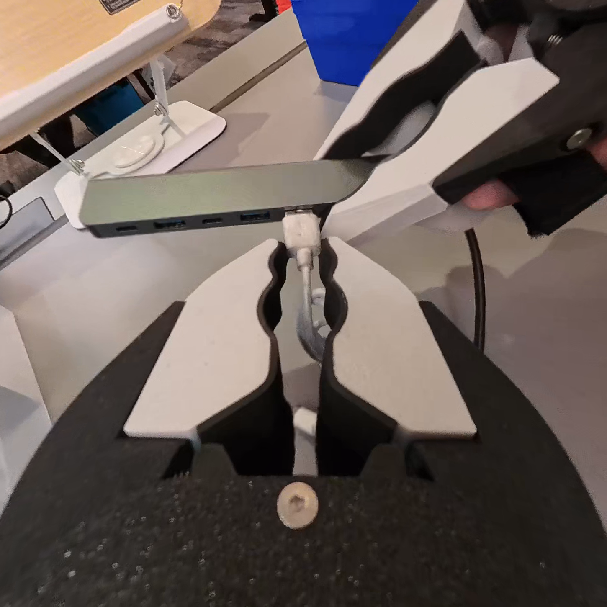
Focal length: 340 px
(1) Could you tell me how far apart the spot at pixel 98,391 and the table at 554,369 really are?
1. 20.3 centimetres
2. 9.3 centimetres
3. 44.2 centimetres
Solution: 1
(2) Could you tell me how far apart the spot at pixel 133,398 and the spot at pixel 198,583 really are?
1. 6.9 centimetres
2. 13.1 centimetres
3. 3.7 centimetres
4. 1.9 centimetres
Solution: 3
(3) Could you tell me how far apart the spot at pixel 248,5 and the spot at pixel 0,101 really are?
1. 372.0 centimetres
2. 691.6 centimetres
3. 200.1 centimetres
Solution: 1
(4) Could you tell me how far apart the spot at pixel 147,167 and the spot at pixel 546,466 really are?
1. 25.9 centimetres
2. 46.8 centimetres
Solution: 2
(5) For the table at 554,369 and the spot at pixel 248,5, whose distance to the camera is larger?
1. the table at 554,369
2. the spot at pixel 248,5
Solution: 2
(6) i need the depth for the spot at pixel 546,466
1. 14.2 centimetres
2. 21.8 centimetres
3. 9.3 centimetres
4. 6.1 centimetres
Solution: 4
